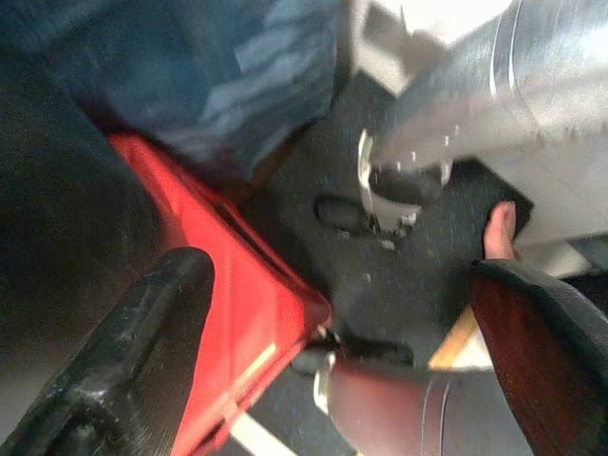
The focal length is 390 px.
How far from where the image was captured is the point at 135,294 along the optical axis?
71mm

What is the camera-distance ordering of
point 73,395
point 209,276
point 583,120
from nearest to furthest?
point 73,395 < point 209,276 < point 583,120

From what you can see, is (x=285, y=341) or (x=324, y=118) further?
(x=324, y=118)

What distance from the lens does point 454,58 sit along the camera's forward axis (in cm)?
24.4

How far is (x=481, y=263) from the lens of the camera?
97 millimetres

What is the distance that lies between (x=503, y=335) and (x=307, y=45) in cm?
46.8

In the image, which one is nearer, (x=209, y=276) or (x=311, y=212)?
(x=209, y=276)

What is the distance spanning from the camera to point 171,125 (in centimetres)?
40.7

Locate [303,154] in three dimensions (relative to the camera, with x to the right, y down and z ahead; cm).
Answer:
(-0.6, -13.6, 71.2)

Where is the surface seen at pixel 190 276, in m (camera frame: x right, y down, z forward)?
(-0.025, 0.011, 0.082)

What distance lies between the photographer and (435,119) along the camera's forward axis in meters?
0.272

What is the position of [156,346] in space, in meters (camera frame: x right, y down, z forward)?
(-0.025, 0.020, 0.063)

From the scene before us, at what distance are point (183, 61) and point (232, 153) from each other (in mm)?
181

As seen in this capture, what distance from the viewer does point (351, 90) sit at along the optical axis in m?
0.719

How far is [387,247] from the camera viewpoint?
0.697 m

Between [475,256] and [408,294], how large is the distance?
0.143m

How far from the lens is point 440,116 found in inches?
10.48

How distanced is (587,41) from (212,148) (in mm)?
402

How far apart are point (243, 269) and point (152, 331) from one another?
0.865ft

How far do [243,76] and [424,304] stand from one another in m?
0.489

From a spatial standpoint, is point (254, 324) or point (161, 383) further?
point (254, 324)

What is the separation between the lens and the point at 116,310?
0.223 ft

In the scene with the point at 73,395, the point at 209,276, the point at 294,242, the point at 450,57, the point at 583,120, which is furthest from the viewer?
the point at 294,242
